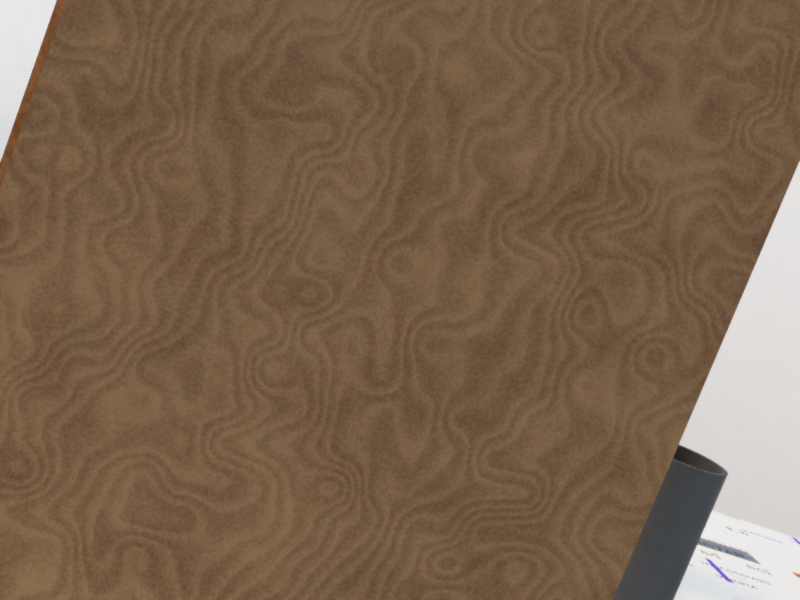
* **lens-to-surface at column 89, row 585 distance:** 579 mm.
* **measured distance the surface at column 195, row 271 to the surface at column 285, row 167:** 48 mm.
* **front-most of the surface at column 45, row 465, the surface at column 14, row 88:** The surface at column 45, row 465.
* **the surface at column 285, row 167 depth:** 557 mm.
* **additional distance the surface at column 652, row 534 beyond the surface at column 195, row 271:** 508 mm.
